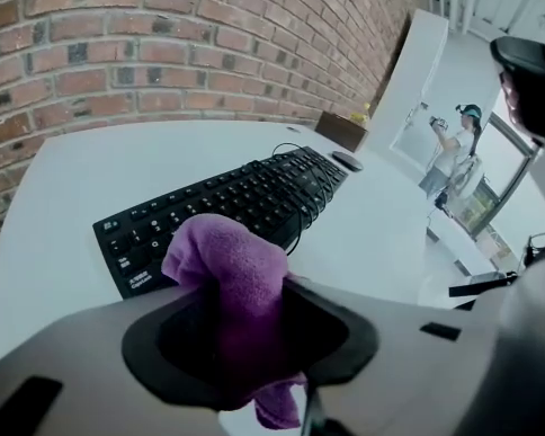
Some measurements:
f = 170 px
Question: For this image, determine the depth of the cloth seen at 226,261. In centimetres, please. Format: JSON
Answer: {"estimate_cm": 10}

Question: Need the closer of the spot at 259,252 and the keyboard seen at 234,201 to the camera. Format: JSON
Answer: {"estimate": "spot at 259,252"}

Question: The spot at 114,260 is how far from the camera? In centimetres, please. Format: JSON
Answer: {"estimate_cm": 10}

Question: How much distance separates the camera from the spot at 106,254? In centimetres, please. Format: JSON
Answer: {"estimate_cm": 10}

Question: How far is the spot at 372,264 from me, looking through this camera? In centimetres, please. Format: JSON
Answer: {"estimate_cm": 23}

